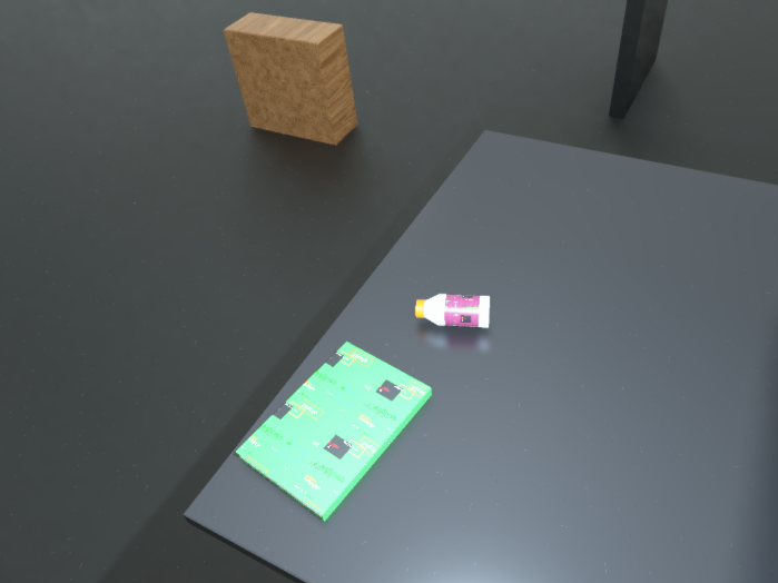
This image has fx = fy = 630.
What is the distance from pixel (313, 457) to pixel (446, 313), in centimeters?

approximately 30.8 centimeters

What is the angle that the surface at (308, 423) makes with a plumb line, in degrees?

approximately 90°

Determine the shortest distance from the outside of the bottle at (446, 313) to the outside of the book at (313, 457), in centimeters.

approximately 10.1 centimeters

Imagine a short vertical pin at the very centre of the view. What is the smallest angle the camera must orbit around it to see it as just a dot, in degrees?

approximately 46°

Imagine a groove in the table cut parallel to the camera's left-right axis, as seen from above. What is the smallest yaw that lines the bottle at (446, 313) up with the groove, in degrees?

approximately 9°

